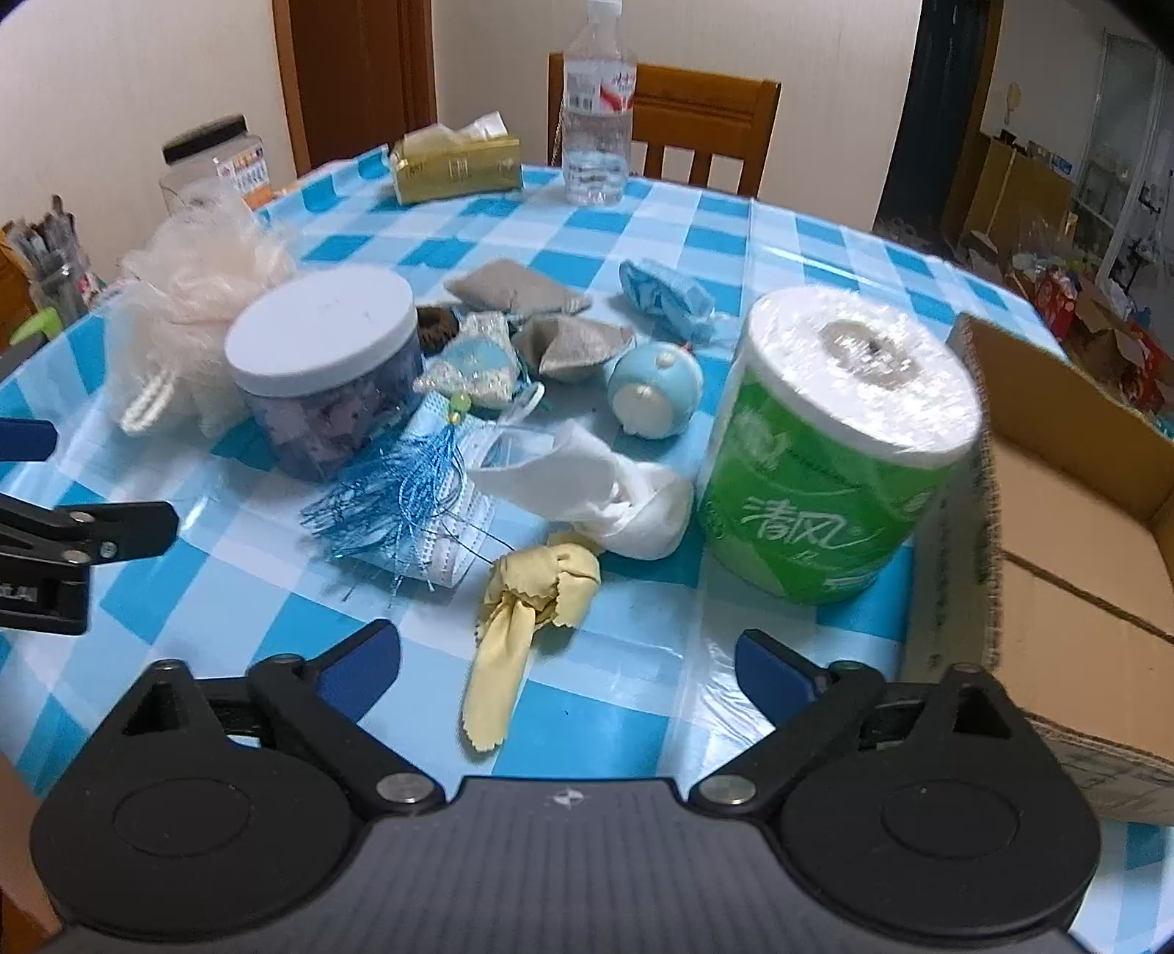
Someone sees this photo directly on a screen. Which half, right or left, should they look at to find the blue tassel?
Left
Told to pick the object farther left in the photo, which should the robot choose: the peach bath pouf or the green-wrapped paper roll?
The peach bath pouf
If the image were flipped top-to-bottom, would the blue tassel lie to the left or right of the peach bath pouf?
Right
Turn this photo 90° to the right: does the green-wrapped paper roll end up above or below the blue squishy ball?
Below
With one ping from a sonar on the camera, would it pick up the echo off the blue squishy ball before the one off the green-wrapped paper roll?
No
